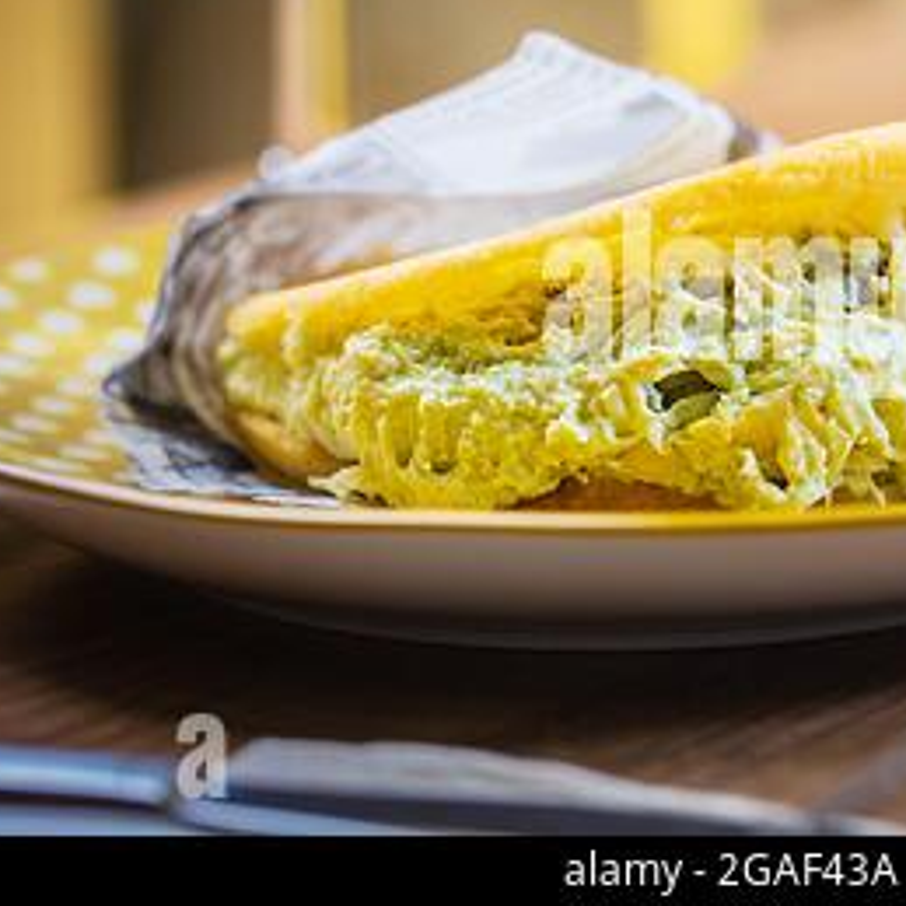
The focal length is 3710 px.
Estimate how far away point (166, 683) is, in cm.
49.0
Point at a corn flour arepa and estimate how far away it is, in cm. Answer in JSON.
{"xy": [697, 344], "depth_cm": 50.4}
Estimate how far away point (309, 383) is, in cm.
53.0
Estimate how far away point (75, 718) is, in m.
0.48
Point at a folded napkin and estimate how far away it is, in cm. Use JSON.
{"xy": [393, 215], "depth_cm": 57.7}
